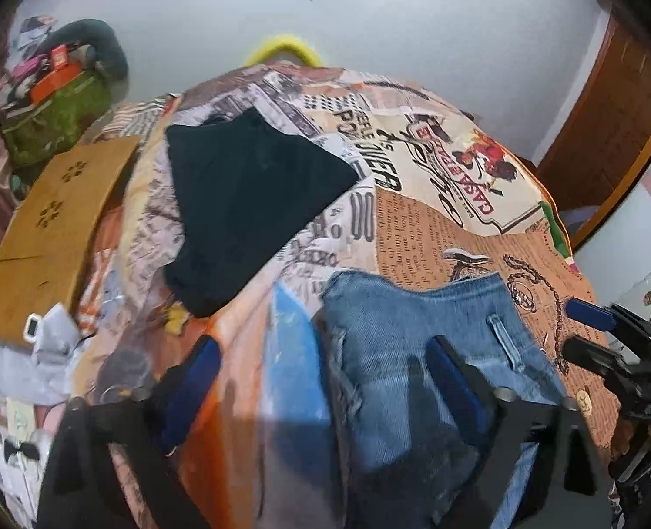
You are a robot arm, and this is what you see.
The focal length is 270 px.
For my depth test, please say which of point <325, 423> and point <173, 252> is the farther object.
point <173, 252>
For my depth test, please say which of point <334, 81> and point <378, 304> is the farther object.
point <334, 81>
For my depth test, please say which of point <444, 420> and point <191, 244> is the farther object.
point <191, 244>
